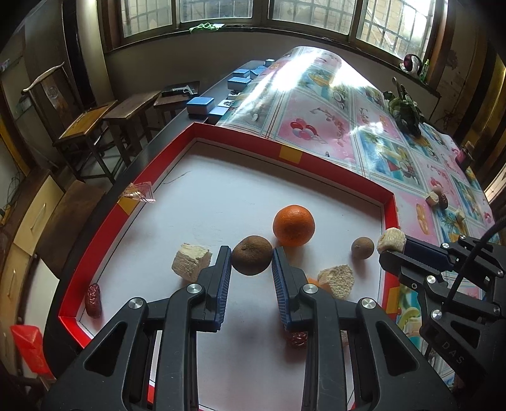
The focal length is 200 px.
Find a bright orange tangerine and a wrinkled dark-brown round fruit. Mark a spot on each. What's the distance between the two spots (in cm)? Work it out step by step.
Bright orange tangerine: at (293, 225), depth ≈ 14.6 cm
Wrinkled dark-brown round fruit: at (252, 254), depth ≈ 11.2 cm
Difference in the image plane ≈ 3.4 cm
Depth difference = 14.6 - 11.2 = 3.4 cm
Total distance = √(difference in the image plane² + depth difference²) = √(3.4² + 3.4²) = 4.8 cm
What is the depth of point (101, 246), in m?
0.132
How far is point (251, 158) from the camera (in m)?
0.227
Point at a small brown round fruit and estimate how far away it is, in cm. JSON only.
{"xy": [362, 248], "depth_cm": 15.5}
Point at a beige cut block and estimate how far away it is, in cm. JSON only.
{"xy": [192, 261], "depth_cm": 12.6}
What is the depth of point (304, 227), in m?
0.147
